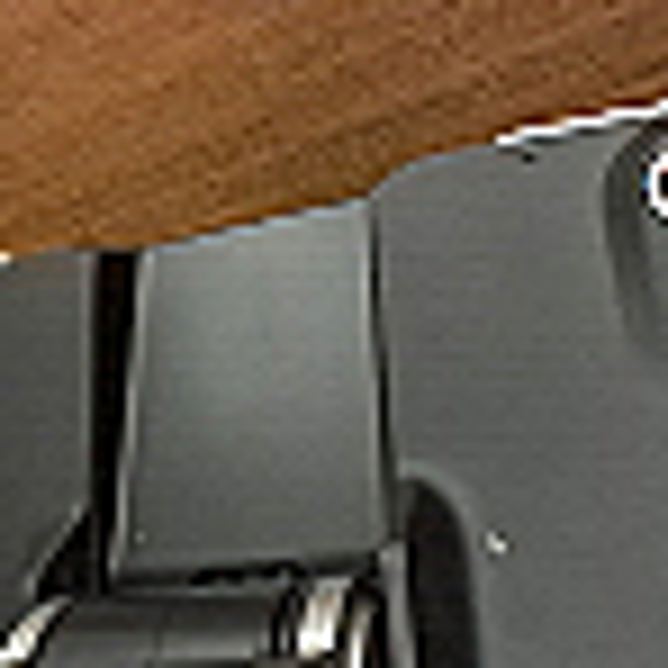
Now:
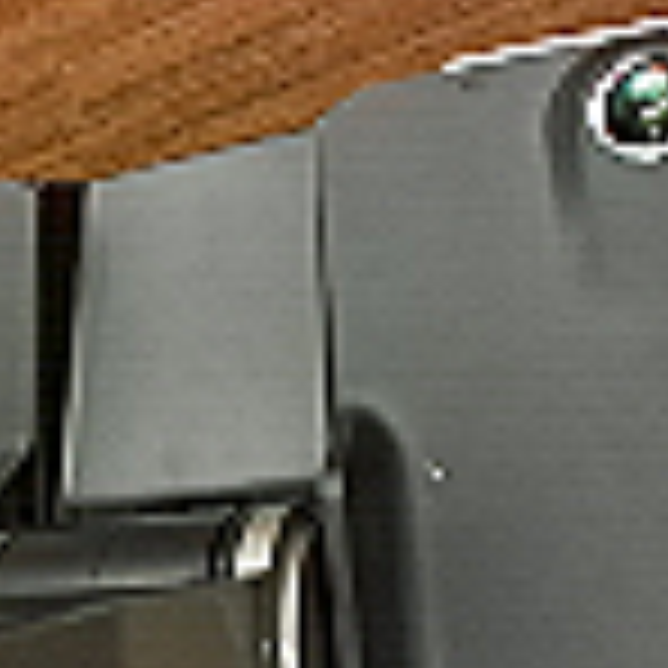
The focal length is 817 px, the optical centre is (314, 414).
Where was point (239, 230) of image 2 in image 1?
[292, 296]
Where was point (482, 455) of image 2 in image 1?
[545, 529]
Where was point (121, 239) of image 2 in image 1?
[175, 304]
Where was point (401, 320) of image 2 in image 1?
[460, 391]
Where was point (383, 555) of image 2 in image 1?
[445, 631]
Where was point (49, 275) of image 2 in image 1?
[105, 341]
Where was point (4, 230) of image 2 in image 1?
[61, 293]
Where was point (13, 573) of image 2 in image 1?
[72, 643]
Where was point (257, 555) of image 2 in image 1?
[320, 629]
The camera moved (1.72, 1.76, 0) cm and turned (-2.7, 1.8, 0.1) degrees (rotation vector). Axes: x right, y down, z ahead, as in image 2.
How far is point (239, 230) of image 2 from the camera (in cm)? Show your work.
In image 1: (292, 296)
Lens distortion: small
With the camera's turn undone = (292, 296) rotated by (2.7, -1.8, -0.1) degrees = (266, 256)
Disparity in x = 266 - 239 = 27 px
Pixels from centre = 266 - 314 = -48 px
Depth = (focal length * move right - pixels from centre * move ahead) / disparity = (817 * 1.72 - (-48) * 0) / 27 = (1405.24 - 0) / 27 = 1405.24 / 27 = 52.0 cm
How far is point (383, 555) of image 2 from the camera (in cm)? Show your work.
In image 1: (445, 631)
Lens distortion: small
With the camera's turn undone = (445, 631) rotated by (2.7, -1.8, -0.1) degrees = (418, 589)
Disparity in x = 418 - 383 = 35 px
Pixels from centre = 418 - 314 = 104 px
Depth = (focal length * move right - pixels from centre * move ahead) / disparity = (817 * 1.72 - 104 * 0) / 35 = (1405.24 - 0) / 35 = 1405.24 / 35 = 40.1 cm
